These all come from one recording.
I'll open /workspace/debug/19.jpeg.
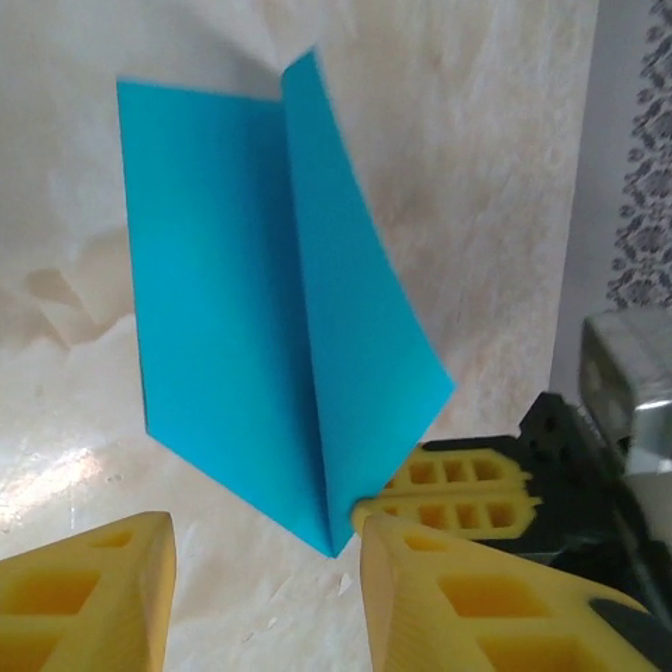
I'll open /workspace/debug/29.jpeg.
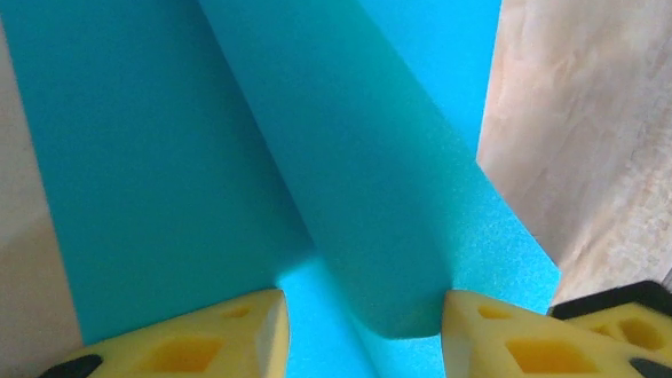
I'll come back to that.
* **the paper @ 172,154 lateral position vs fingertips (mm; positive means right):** -29
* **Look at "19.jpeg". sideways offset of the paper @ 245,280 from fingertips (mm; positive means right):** -8
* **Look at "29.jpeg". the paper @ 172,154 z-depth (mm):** 68
